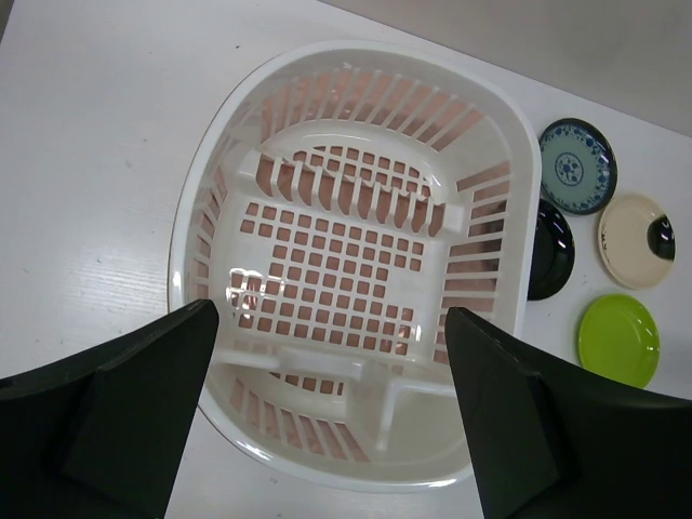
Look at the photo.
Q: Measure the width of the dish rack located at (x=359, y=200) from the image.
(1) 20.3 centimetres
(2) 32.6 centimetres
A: (2) 32.6 centimetres
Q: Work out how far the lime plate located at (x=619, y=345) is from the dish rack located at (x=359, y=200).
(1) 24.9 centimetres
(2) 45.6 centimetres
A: (2) 45.6 centimetres
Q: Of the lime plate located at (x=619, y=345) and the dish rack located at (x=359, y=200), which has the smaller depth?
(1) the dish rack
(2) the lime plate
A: (1) the dish rack
